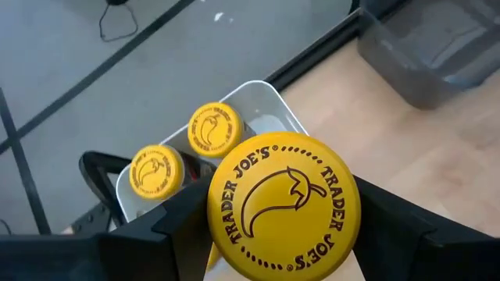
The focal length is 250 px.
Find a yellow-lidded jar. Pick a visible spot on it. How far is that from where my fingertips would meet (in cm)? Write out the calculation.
Where the fingertips would meet: at (275, 187), depth ~ 11.0 cm
Yellow-lidded jar: at (283, 204), depth ~ 7.5 cm
Forward = object depth - fingertip depth = 7.5 - 11.0 = -3.5 cm
Right of the fingertips ~ -0.1 cm
Down from the fingertips ~ -0.1 cm
Straight-line distance = sqrt(forward**2 + right**2 + down**2) = sqrt((-3.5)**2 + (-0.1)**2 + (-0.1)**2) = 3.5 cm
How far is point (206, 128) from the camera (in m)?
0.216
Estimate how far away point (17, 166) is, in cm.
153.7
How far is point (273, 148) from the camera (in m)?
0.080
